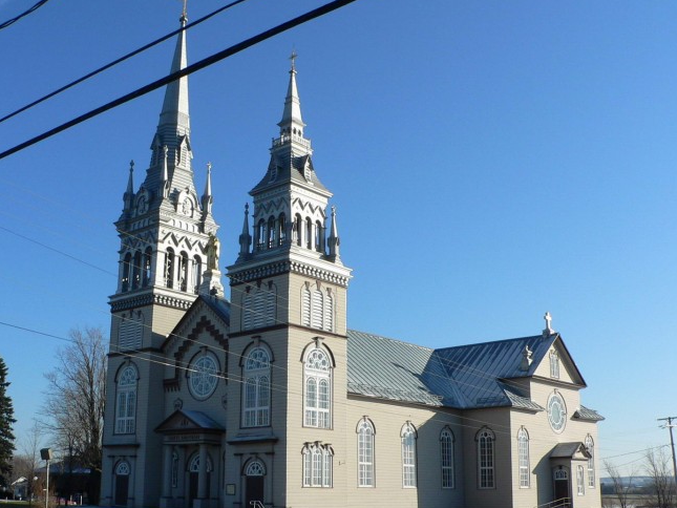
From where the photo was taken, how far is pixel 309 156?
152 feet

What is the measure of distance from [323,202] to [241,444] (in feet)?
44.7

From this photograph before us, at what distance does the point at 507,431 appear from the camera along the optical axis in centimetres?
4979

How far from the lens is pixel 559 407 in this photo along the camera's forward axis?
55.7 metres

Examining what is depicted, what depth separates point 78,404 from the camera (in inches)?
2572

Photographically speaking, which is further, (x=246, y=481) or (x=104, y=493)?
(x=104, y=493)

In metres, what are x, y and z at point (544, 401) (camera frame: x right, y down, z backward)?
(13.14, 9.42, -54.15)

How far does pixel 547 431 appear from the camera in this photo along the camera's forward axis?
53.5 meters

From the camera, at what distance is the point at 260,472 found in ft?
134

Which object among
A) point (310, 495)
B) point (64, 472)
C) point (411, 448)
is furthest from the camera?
point (64, 472)

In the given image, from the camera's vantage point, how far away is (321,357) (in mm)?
43397

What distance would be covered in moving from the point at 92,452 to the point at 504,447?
3109 cm

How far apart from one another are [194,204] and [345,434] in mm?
18834

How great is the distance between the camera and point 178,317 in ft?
168

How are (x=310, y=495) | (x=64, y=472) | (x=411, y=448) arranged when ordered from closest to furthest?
(x=310, y=495), (x=411, y=448), (x=64, y=472)

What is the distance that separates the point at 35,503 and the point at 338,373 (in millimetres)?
16237

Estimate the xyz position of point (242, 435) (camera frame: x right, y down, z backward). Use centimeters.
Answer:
(-481, 912, -4241)

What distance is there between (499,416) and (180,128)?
27.0 meters

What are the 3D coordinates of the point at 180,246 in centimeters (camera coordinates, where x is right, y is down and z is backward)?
(-980, -49, -5221)

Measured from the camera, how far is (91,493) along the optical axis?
5770 centimetres

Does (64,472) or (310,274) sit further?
(64,472)

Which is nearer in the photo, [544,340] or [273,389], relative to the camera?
[273,389]

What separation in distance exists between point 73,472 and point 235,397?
86.9 feet
